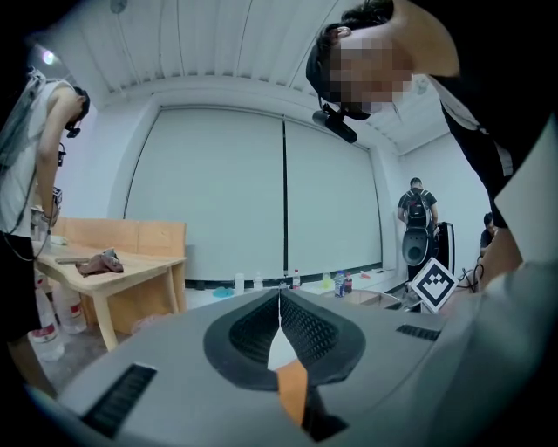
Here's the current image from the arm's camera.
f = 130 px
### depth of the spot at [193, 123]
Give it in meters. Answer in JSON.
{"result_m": 1.197}

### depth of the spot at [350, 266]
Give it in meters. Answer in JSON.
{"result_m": 1.578}

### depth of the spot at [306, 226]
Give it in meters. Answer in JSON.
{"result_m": 1.443}

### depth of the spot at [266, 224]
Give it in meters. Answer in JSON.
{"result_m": 1.320}

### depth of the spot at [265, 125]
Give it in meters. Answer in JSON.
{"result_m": 1.470}

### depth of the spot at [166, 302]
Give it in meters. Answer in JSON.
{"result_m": 0.726}

